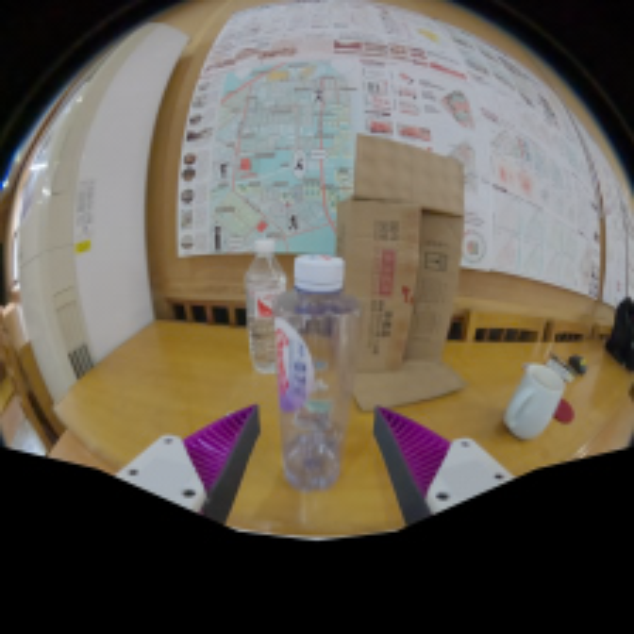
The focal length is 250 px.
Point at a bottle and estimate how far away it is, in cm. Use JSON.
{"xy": [315, 324], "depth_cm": 14.9}
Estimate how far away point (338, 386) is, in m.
0.17
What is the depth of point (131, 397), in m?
0.32
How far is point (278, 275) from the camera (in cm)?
38.5
